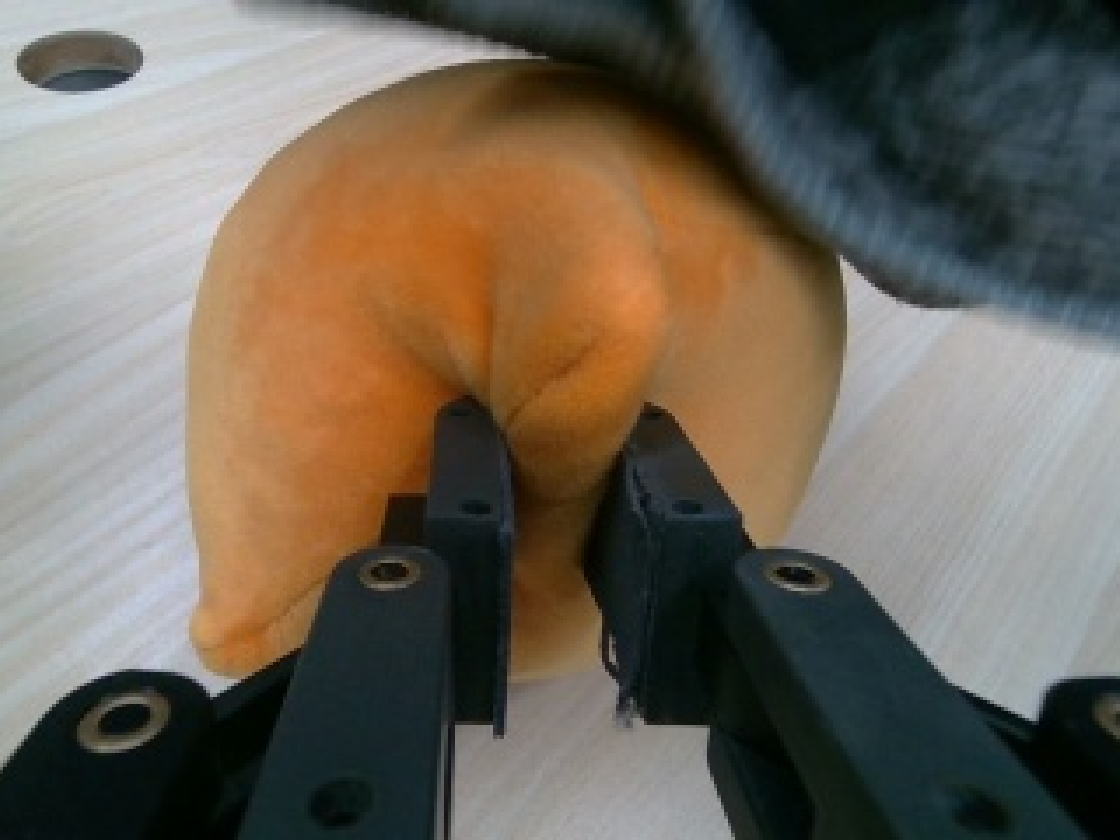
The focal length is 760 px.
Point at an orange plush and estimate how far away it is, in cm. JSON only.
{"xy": [495, 243], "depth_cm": 8.6}
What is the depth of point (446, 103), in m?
0.09
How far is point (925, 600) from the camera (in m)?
0.21
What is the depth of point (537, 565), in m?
0.10
